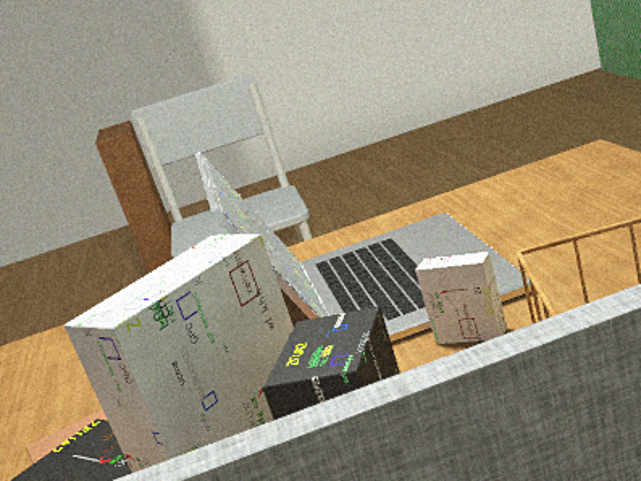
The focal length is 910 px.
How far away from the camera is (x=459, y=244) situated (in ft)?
3.80

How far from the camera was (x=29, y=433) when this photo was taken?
104.2 centimetres

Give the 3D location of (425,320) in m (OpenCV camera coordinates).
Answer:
(0.113, 0.086, 0.974)

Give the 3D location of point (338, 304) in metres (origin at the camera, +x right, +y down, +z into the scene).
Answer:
(0.022, 0.077, 1.090)

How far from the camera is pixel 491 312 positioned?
90.0 cm

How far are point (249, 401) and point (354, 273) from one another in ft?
1.51

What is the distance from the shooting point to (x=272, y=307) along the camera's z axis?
2.470 feet

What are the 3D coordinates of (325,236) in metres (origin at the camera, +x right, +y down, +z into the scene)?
(0.008, -0.005, 1.404)

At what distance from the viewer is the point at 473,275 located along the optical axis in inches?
35.11

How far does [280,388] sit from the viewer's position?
1.929 feet

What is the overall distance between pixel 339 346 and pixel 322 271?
0.60 m

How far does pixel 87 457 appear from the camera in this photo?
89.7 centimetres

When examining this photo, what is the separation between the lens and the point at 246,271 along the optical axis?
0.73 m

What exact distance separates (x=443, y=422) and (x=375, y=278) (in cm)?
77.2

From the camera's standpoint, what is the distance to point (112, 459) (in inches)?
34.55
